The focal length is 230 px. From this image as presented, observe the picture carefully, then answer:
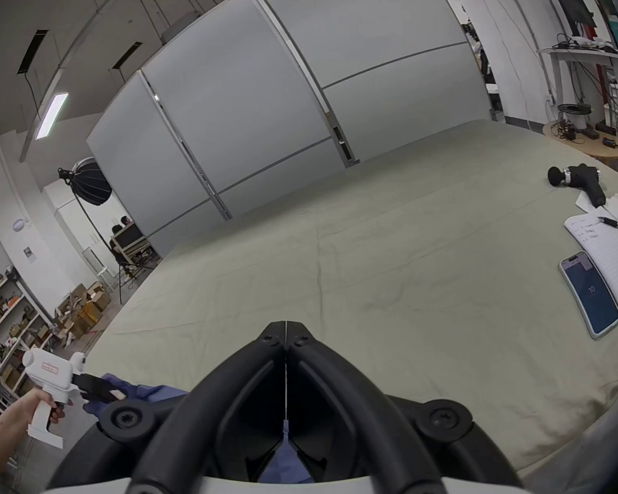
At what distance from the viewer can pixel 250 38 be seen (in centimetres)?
100.3

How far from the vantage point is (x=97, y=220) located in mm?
4259

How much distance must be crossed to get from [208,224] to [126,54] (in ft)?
23.852

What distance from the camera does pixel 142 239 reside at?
3.319 m

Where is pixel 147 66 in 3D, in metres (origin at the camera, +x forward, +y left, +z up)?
(1.039, 1.161, 1.331)

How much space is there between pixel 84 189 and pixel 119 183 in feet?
5.580

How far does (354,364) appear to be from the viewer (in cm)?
32.0

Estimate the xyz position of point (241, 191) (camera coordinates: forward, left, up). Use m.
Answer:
(1.593, 0.487, 0.408)

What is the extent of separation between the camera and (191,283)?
78.2cm

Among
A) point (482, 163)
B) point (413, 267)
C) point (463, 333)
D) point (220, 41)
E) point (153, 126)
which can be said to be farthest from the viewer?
point (153, 126)

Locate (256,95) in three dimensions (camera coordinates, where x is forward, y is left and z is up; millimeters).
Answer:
(1220, 316, 965)

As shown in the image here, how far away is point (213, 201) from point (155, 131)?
0.745 meters

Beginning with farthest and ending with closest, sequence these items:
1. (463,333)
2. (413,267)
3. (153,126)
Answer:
(153,126) → (413,267) → (463,333)

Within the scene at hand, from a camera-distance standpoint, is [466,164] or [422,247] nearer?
[422,247]

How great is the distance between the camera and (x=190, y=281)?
2.630 feet

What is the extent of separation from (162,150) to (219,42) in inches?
35.82

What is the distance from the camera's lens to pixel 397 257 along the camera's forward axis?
45.4cm

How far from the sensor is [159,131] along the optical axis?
1.329m

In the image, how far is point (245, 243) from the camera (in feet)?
2.821

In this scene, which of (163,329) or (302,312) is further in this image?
(163,329)

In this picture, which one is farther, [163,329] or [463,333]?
[163,329]

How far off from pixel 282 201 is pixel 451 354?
0.962 metres

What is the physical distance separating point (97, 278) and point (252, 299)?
598.4 cm
